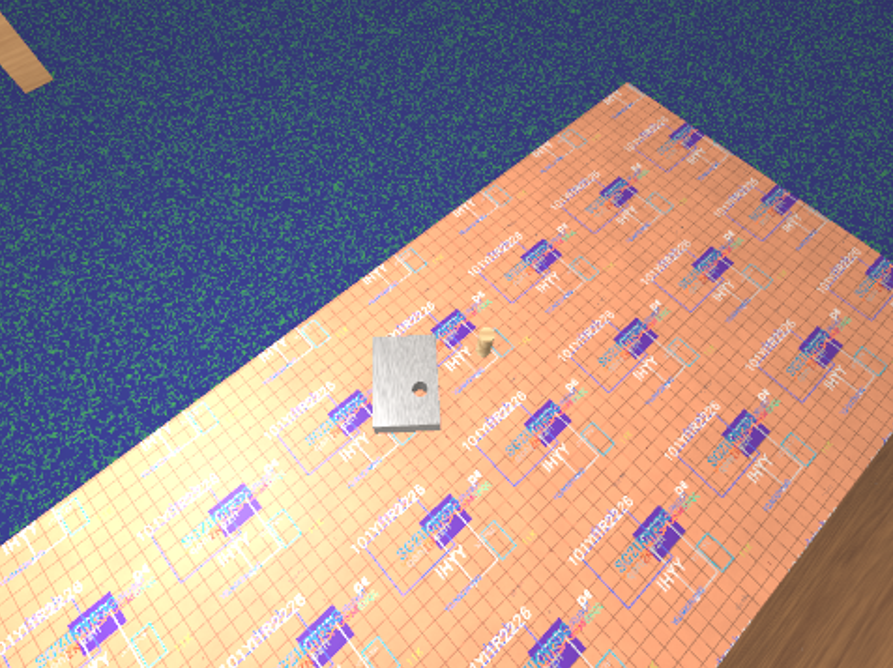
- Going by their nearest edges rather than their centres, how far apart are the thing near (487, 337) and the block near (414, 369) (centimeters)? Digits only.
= 5.6
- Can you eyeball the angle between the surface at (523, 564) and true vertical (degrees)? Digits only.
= 90
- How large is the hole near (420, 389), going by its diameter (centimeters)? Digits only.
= 2.0
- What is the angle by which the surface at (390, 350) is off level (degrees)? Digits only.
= 0
